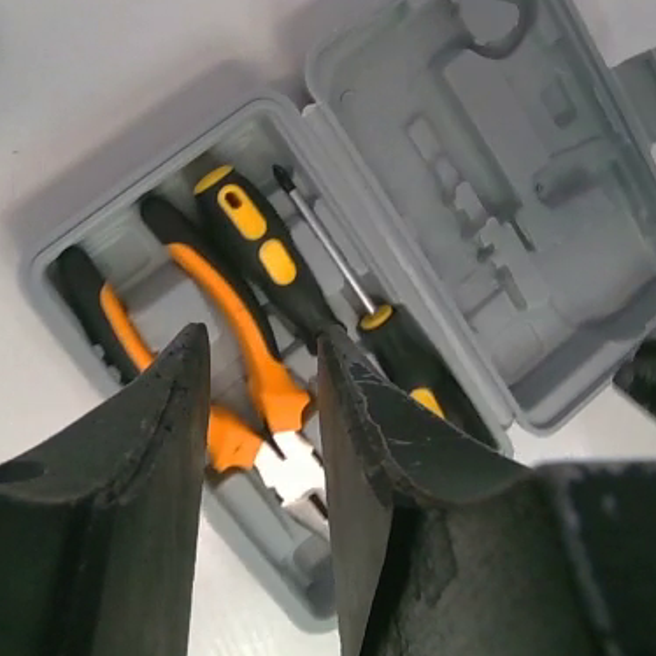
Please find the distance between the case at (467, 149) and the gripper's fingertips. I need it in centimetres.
Distance is 18.2 cm.
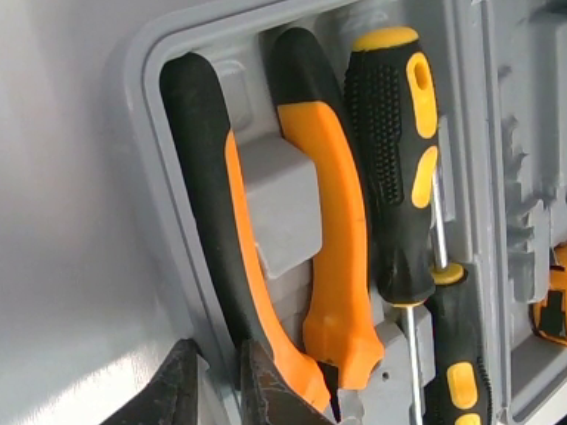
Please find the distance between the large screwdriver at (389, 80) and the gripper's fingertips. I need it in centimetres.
Distance is 8.5 cm.
